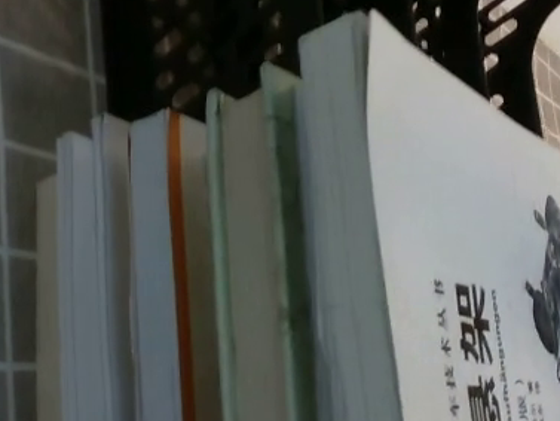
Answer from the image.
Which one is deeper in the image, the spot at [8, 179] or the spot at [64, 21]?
the spot at [64, 21]
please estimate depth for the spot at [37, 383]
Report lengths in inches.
about 11.5 inches
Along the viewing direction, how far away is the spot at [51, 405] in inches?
about 11.2 inches
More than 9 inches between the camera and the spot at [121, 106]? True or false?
true
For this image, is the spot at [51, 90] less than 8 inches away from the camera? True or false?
false
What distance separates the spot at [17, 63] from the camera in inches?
about 13.0 inches
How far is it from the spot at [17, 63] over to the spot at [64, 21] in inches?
about 1.4 inches
